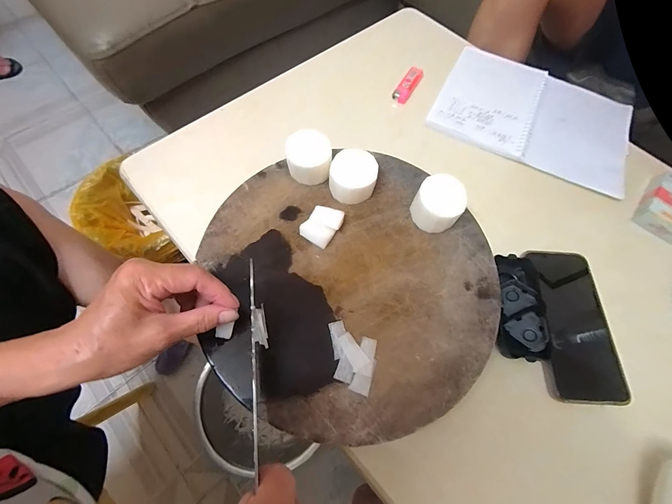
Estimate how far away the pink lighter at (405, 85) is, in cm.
48.7
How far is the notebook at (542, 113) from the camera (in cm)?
47.2
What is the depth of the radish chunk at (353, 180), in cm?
34.0
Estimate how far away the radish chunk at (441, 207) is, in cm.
32.8
